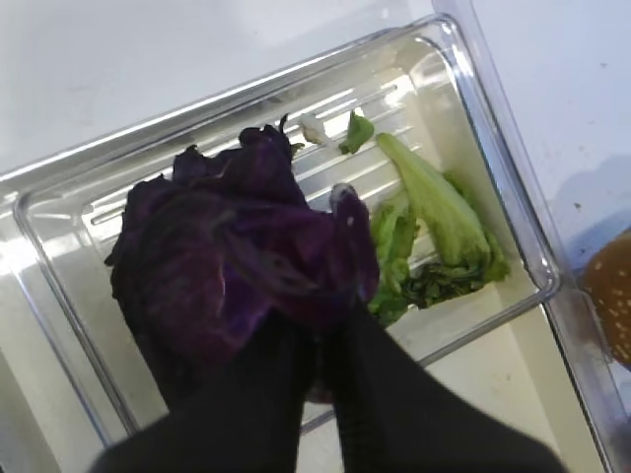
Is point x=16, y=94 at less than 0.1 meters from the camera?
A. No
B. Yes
A
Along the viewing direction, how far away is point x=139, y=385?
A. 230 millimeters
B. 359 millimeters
A
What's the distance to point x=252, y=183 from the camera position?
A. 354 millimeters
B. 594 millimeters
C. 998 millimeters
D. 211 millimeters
D
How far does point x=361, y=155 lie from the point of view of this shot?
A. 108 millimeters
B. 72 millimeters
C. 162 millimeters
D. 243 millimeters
D
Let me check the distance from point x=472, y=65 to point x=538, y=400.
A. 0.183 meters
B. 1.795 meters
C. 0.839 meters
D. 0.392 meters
A
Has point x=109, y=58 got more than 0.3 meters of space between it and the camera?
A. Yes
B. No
B
